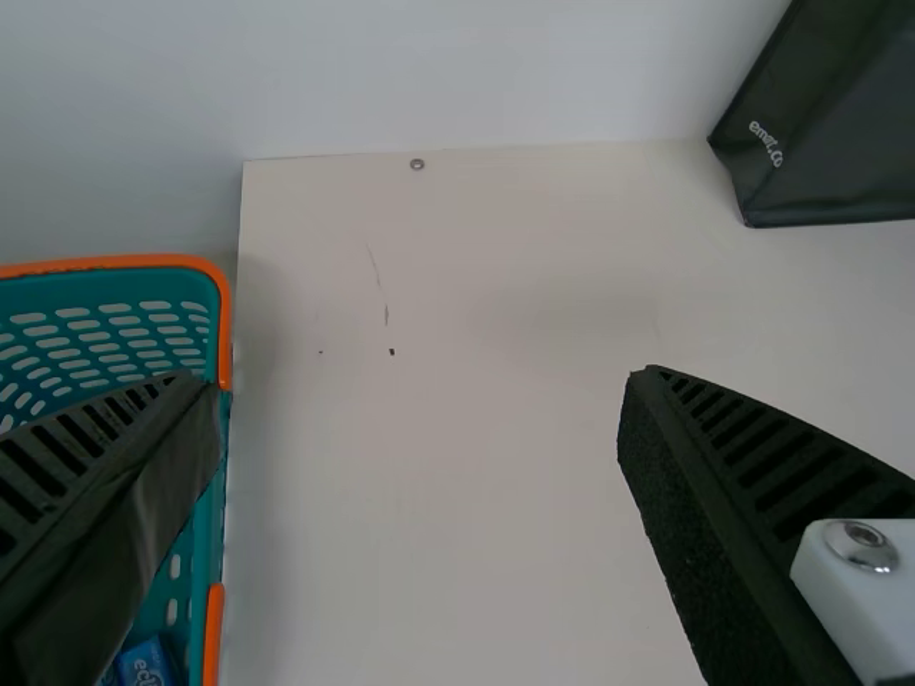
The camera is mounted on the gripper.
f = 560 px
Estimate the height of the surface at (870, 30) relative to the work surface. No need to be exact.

~7 inches

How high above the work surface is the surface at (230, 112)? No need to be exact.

~2 inches

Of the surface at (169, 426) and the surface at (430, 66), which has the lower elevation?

the surface at (430, 66)

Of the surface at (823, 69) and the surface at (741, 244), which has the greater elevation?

the surface at (823, 69)

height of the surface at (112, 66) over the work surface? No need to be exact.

~4 inches

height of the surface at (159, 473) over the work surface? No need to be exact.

~13 inches

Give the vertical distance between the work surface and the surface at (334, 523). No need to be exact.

~0 inches

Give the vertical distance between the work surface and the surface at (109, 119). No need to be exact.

~2 inches

